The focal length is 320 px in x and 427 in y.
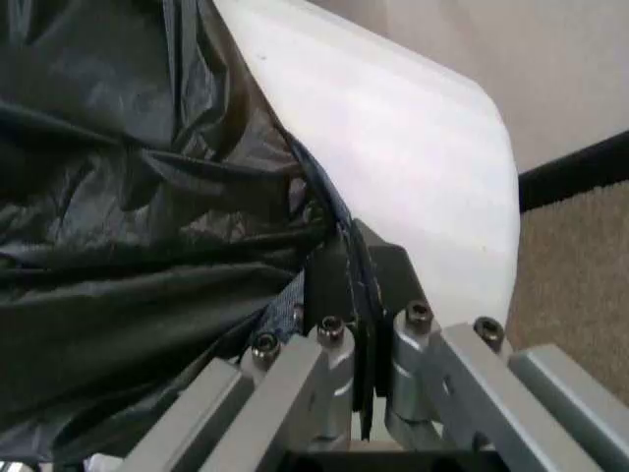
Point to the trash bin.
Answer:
[414, 167]

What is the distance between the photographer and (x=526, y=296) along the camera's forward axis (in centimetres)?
42.1

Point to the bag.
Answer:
(128, 198)
